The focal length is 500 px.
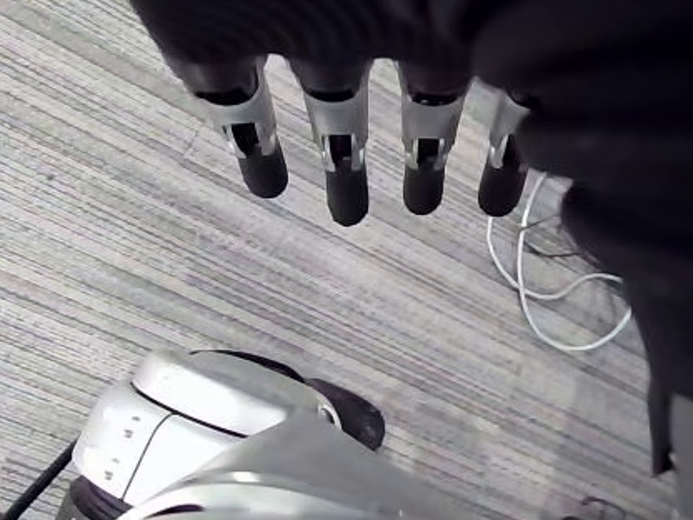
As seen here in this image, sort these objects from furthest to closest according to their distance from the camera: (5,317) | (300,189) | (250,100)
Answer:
(300,189) > (5,317) > (250,100)

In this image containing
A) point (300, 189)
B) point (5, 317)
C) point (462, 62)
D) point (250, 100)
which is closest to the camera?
point (462, 62)

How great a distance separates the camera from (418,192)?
0.190 metres

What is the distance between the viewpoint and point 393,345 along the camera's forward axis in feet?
1.937

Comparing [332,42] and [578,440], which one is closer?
[332,42]

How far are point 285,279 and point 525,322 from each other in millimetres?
316

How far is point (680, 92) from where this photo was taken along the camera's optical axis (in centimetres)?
4.6

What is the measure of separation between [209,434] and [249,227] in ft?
1.199

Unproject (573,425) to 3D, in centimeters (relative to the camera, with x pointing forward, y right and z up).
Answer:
(62.5, 30.1, -22.1)

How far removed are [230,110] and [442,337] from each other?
0.517 m

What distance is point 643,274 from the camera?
2.33 inches

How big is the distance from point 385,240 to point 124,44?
357 mm

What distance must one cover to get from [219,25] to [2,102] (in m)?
0.579

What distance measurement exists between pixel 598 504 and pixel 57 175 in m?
0.744

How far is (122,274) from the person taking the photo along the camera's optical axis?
0.538m

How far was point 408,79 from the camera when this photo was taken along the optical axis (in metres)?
0.136

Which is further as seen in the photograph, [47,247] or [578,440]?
[578,440]

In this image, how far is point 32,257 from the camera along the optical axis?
523 millimetres

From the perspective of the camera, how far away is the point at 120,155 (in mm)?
562

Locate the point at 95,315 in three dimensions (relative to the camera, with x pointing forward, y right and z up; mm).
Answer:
(525, -247, -58)

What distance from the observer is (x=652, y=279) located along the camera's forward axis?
0.058 m

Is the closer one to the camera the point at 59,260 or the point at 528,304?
the point at 59,260

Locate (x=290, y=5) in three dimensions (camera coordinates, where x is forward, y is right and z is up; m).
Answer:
(0.073, -0.007, 0.035)
